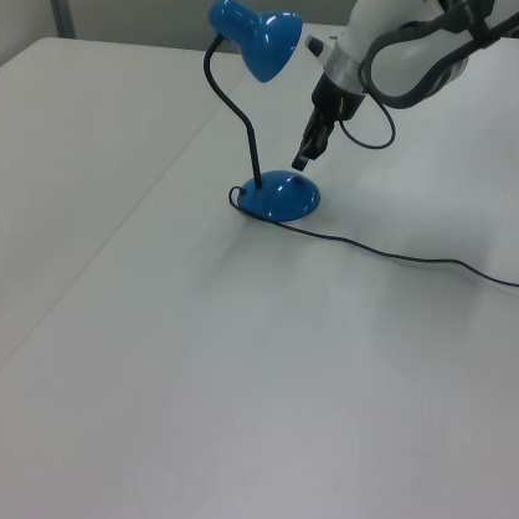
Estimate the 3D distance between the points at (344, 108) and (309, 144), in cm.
7.5
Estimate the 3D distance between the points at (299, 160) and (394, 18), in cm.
29.1
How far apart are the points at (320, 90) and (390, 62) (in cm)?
19.5
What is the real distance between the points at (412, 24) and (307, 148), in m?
0.246
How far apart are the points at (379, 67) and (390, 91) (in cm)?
3.4
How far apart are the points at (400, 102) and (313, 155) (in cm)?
24.0
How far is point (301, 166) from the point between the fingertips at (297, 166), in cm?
1.9
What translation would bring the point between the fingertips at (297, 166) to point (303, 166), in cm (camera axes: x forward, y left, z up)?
-1.9, -0.9, -0.2
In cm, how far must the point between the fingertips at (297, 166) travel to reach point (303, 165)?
2.2
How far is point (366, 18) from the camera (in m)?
1.052
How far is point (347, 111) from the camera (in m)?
1.149
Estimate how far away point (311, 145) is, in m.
1.164
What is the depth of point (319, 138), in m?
1.164
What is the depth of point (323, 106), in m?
1.150
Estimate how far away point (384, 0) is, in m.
1.031
